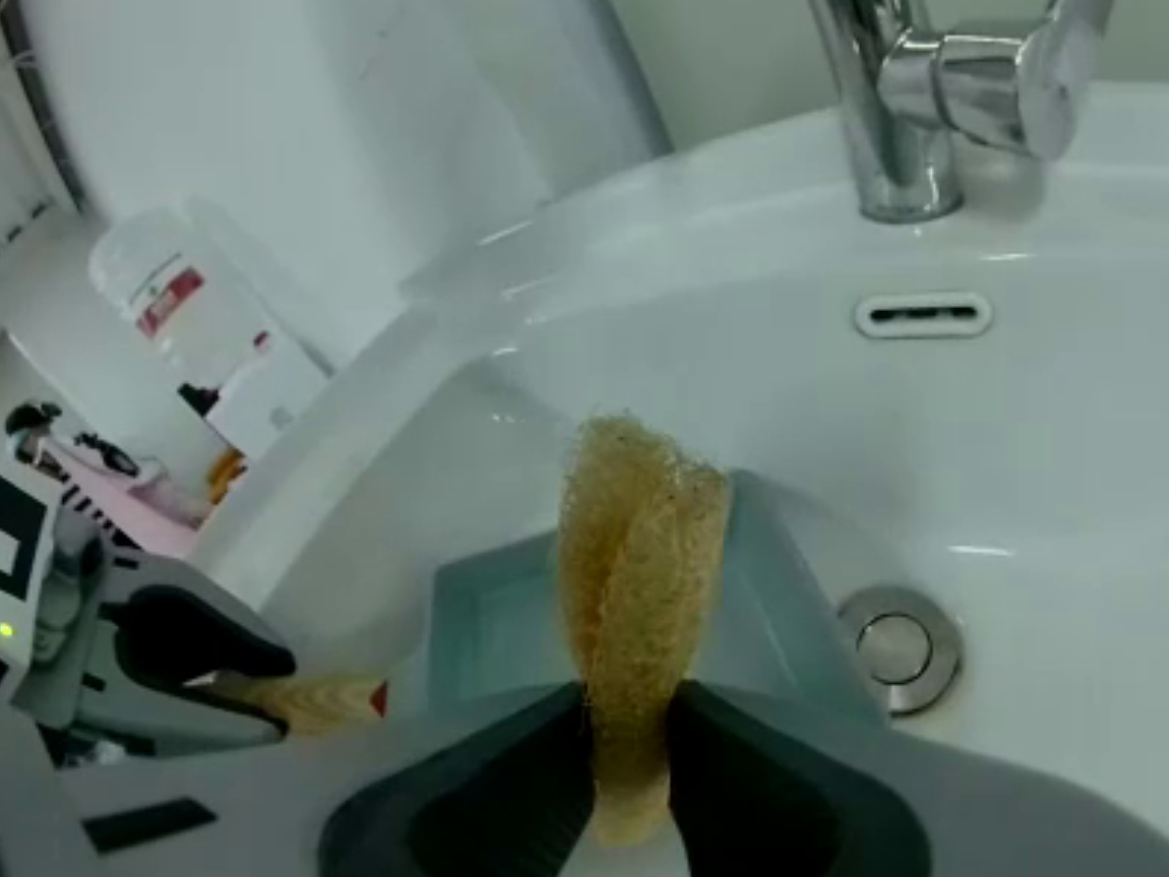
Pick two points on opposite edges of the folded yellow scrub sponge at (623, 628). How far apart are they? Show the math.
True span ≈ 3.5 cm
Opposite edges: (565, 628), (704, 628)
Apparent span = 704 - 565 = 139 px
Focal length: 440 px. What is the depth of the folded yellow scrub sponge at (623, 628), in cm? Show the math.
Depth = focal length × true span / apparent span = 440 × 3.5 / 139 = 11.1 cm
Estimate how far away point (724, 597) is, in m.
0.242
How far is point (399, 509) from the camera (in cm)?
28.9
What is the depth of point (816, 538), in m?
0.235
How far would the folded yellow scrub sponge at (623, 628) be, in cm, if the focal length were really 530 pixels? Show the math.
Depth = focal length × true span / apparent span = 530 × 3.5 / 139 = 13.3 cm
